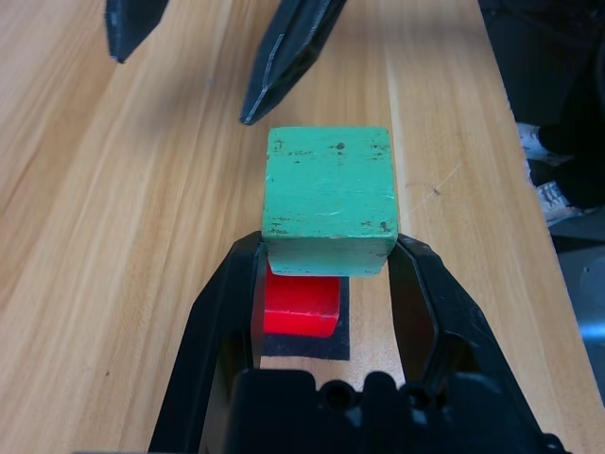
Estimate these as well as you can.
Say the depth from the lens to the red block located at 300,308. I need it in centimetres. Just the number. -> 16.2
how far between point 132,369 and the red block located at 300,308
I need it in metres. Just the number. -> 0.093
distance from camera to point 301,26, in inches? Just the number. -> 5.6
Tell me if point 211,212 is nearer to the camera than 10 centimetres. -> nope
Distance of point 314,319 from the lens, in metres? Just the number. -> 0.165
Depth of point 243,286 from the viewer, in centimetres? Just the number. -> 8.8
